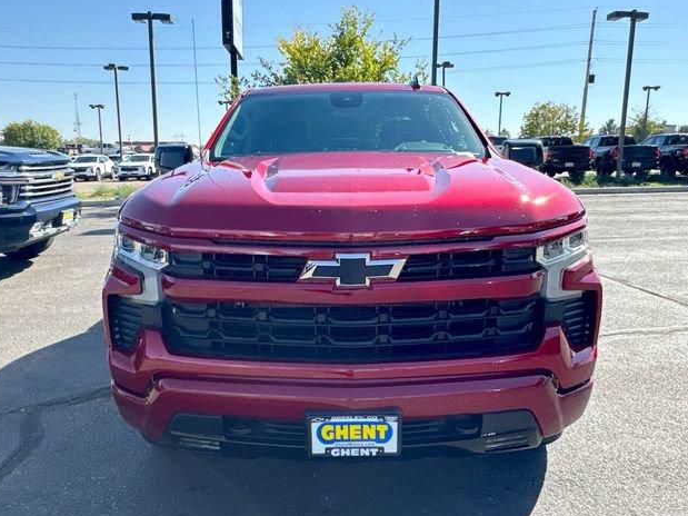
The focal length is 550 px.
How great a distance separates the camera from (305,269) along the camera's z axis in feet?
5.96

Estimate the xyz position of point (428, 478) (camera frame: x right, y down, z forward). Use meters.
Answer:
(0.38, 1.00, 2.49)

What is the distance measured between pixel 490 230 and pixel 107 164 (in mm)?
38642

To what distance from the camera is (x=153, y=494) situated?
7.79 feet

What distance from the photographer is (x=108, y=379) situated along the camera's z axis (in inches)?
138

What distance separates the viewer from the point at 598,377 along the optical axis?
352cm

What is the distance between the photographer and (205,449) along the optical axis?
79.5 inches

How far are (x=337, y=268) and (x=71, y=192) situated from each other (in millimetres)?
6105

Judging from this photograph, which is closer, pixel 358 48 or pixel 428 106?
pixel 428 106

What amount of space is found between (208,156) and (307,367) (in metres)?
1.72

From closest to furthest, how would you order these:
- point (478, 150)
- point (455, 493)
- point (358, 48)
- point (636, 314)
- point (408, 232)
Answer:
point (408, 232) < point (455, 493) < point (478, 150) < point (636, 314) < point (358, 48)

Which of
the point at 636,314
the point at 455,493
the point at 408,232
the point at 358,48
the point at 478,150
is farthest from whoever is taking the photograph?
the point at 358,48

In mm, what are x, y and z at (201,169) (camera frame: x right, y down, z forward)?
(-677, -421, 2588)

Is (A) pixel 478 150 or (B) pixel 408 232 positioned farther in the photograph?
(A) pixel 478 150

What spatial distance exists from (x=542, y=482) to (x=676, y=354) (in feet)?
6.91

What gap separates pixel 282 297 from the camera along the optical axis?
1.83 m

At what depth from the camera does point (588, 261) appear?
2014mm

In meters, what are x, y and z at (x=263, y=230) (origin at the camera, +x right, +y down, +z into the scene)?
(-0.27, -0.09, 1.81)

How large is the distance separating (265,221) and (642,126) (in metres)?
64.3

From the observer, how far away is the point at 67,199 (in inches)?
255

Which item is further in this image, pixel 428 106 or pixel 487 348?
pixel 428 106

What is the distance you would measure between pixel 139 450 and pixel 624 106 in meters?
21.3

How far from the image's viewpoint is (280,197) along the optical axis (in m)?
1.94
